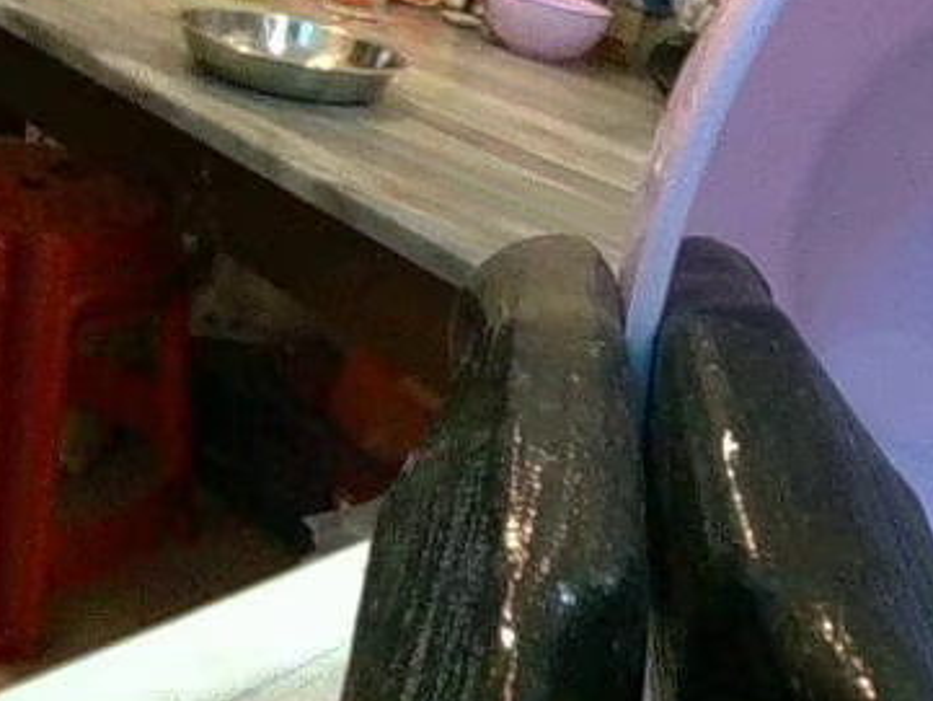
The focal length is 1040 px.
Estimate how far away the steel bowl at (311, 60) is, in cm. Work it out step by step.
Physical size ~ 13.3 cm
Edges: (186, 31), (389, 79)
Size in the image = sqrt((389 - 186)**2 + (79 - 31)**2) = 209 px
Distance from the camera = focal length * physical size / size in the image = 1040 * 13.3 / 209 = 66.2 cm
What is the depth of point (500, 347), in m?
0.072
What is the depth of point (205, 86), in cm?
65.7
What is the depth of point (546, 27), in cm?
104.1
